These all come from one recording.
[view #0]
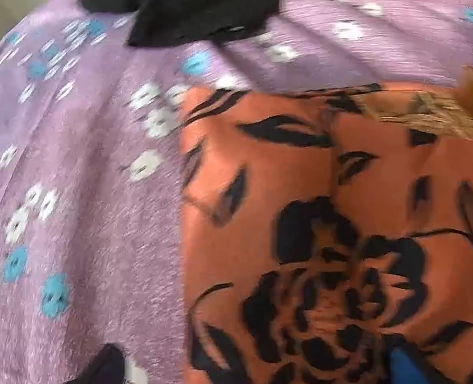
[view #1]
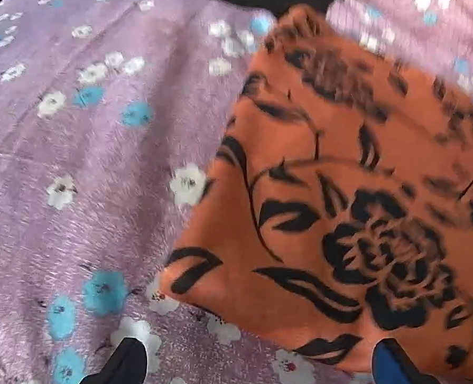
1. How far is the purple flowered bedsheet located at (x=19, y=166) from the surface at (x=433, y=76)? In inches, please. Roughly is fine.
approx. 16 inches
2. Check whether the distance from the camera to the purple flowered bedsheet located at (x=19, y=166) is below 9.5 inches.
yes
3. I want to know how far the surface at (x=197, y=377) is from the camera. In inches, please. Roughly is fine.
approx. 5 inches
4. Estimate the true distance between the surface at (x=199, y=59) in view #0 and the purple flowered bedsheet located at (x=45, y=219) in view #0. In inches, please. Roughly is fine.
approx. 6 inches
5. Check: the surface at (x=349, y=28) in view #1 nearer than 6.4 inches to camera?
no
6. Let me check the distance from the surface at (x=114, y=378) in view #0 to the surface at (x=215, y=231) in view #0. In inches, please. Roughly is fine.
approx. 2 inches
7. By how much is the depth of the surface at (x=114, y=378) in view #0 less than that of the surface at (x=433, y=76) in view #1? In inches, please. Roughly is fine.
9 inches
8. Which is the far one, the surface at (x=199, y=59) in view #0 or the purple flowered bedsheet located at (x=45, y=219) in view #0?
the surface at (x=199, y=59) in view #0
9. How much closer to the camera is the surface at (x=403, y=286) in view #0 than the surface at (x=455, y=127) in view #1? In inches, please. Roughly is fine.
6 inches
